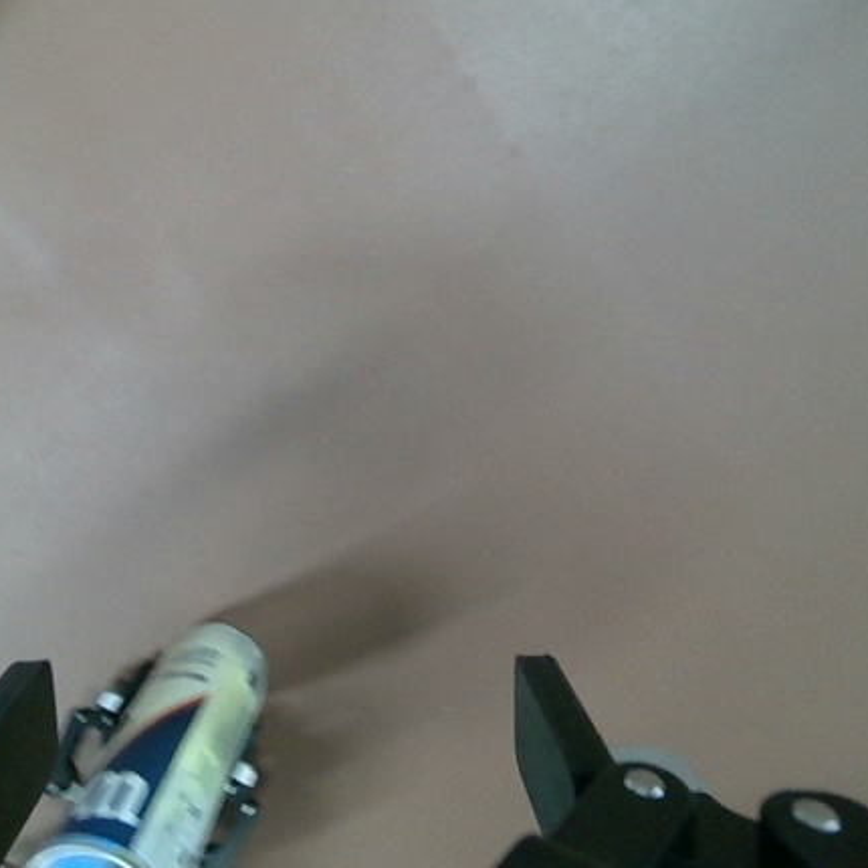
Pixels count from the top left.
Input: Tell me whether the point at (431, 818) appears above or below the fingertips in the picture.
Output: Below.
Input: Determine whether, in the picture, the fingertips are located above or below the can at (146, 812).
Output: Above.
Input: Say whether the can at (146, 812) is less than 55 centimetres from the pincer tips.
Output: Yep.
